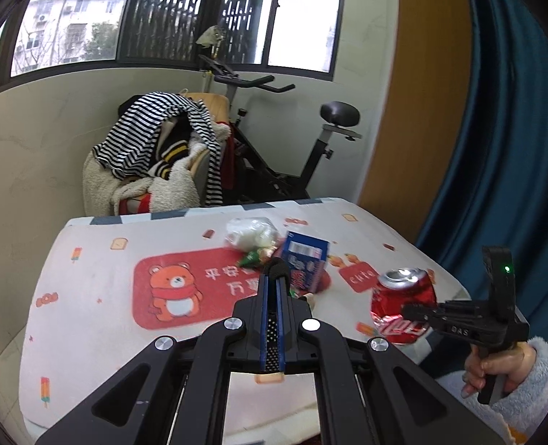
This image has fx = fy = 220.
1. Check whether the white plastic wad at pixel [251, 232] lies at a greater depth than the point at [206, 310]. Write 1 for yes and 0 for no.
1
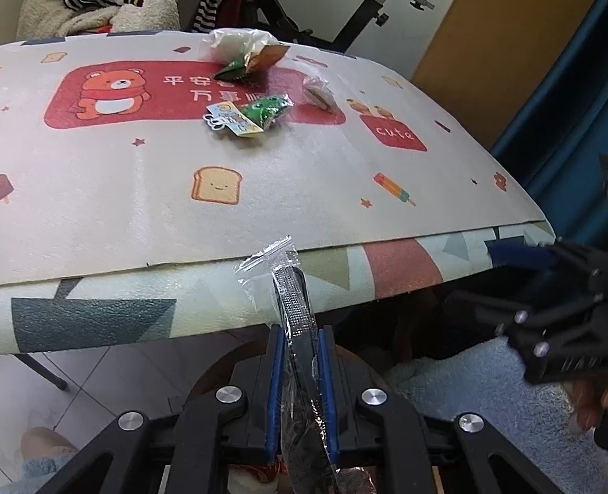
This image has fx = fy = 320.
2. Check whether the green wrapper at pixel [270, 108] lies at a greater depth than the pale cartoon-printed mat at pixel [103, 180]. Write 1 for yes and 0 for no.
1
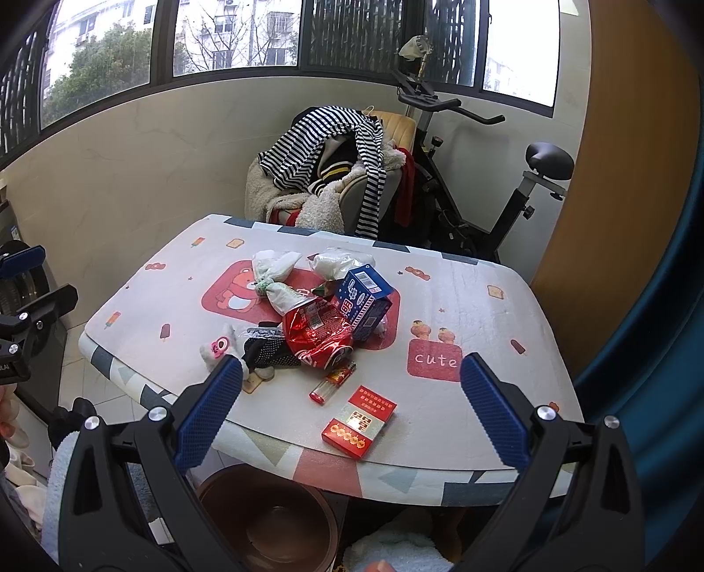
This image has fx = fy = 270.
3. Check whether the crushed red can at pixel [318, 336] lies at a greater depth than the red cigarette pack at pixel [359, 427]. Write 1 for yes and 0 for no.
1
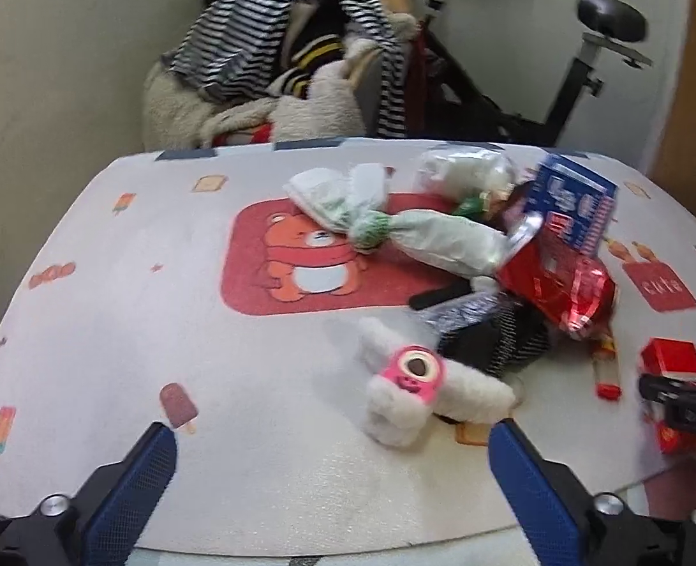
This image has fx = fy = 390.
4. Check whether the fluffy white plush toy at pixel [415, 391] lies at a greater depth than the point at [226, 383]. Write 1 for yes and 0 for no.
0
